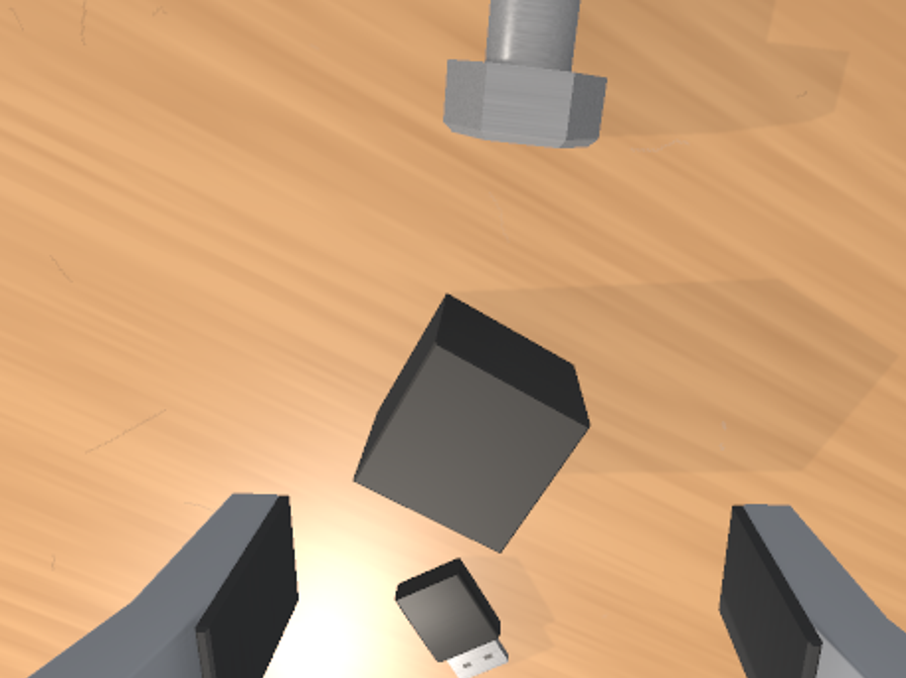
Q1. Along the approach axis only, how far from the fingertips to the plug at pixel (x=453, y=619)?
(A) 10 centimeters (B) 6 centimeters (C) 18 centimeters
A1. B

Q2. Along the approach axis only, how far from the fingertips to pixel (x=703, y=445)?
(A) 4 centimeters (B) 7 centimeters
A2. B

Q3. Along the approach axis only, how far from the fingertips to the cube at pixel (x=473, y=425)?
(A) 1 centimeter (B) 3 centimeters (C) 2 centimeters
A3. B

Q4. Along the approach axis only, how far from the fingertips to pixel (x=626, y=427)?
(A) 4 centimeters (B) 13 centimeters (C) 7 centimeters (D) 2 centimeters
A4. C

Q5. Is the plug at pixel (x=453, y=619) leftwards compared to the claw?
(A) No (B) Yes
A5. B

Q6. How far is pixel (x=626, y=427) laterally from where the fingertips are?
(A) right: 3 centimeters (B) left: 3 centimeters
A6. A

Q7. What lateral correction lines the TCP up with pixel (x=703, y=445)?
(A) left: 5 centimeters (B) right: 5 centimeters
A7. B

